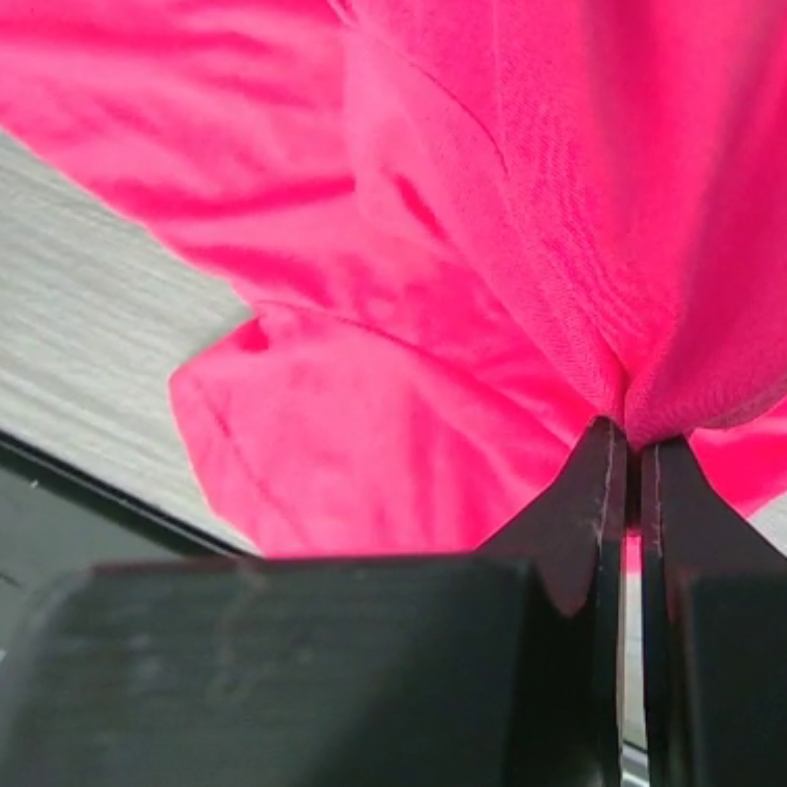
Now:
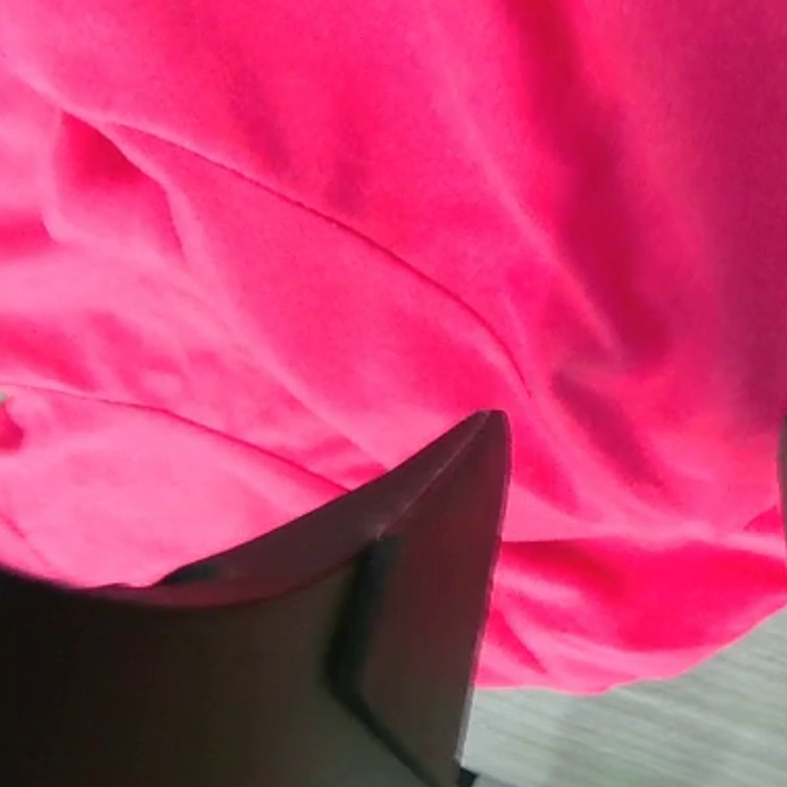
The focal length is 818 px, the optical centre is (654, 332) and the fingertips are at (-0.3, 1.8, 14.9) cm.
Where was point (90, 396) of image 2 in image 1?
[328, 313]
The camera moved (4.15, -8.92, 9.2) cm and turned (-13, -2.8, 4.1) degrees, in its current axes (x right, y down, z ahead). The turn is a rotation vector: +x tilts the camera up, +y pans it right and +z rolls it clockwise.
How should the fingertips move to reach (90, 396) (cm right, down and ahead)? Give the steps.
Same point in image 1: (328, 313)
Lens distortion: small
Without the rotation = (328, 313) rotated by (13, 2.8, -4.1) degrees = (358, 148)
Shift in x = 358 - 90 = 268 px
Pixels from centre = 358 - 654 = -296 px
Depth = (focal length × move right - pixels from centre × move ahead) / shift = (818 × 4.15 - (-296) × 9.2) / 268 = (3394.7 - (-2723.2)) / 268 = 6117.9 / 268 = 22.8 cm
Right of the camera ≈ -15.9 cm
Down from the camera ≈ 1.8 cm
From the fingertips = (right, down, depth) - fingertips = (-15.9, 1.8, 22.8) - (-0.3, 1.8, 14.9) = (-15.6, 0.0, 7.9) cm
Between the fingers? no
